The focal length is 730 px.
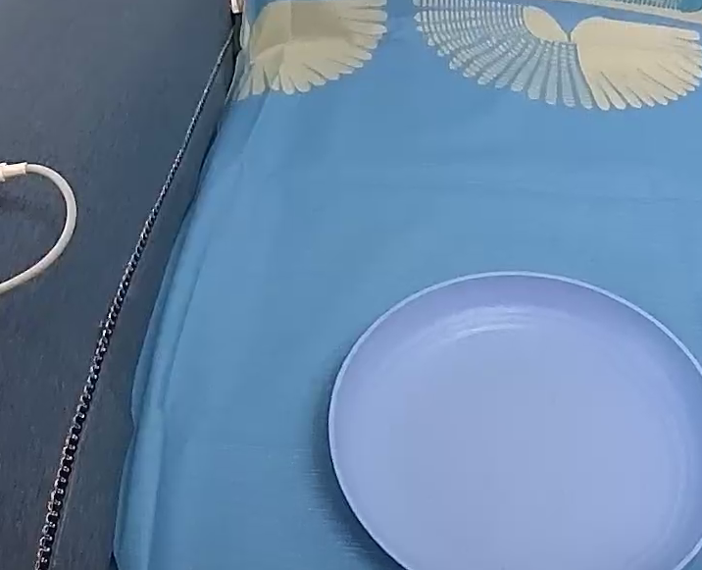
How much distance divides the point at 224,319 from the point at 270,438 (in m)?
0.08

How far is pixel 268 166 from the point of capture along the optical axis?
51.7 cm

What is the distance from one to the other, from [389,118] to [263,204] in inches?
5.40

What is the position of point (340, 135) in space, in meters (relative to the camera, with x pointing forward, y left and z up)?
(0.544, 0.008, 0.113)

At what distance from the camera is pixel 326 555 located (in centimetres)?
31.1

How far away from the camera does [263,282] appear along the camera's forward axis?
0.43 m

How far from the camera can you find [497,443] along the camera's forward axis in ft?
1.13

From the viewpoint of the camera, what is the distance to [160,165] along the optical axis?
0.45 meters

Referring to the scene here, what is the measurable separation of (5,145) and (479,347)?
0.27 m

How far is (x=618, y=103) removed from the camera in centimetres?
55.9

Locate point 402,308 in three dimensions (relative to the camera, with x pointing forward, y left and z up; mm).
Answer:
(382, -27, -12)

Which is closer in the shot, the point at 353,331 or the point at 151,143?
the point at 353,331

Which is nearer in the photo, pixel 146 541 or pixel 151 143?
pixel 146 541

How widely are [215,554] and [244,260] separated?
191mm

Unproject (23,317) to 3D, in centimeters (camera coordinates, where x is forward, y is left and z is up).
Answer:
(29.1, 14.0, -0.9)

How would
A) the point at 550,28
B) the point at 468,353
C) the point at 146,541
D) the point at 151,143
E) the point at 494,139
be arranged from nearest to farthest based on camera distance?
the point at 146,541, the point at 468,353, the point at 151,143, the point at 494,139, the point at 550,28

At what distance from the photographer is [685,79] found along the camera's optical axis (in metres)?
0.58

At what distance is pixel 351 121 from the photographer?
0.56 metres

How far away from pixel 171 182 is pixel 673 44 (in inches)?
18.40

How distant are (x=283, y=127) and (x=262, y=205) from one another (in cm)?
10.0

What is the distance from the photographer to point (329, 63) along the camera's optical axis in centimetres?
62.3

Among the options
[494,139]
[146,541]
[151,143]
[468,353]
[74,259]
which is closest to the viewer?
[146,541]

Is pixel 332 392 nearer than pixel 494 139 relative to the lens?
Yes
